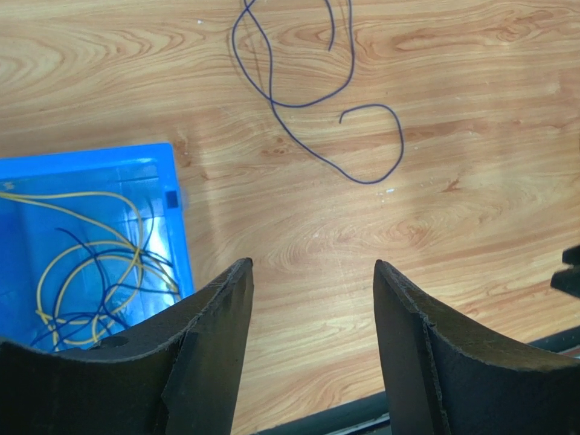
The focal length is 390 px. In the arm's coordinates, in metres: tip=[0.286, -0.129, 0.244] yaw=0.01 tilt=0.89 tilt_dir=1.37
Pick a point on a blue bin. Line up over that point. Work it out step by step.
Blue bin: at (55, 233)
Spot straight below the gripper: (251, 238)
Gap right in the image ~ -0.167 m
Gap up in the image ~ 0.004 m
Image right, in the arm's axes = (cos(yaw), sin(yaw)) = (cos(0.01), sin(0.01)) = (1.000, 0.010)
Image up, in the arm's axes = (-sin(yaw), cos(yaw)) = (-0.010, 1.000)
Move = gap right * image right + gap up * image up = -0.167 * (1.000, 0.010) + 0.004 * (-0.010, 1.000) = (-0.167, 0.002) m
Target = tip + move = (0.286, -0.129) + (-0.167, 0.002) = (0.119, -0.127) m
Length of the move = sqrt((-0.167)**2 + 0.002**2) = 0.167 m
Lined up before moving (within 0.02 m)? 0.167 >= 0.02, so no
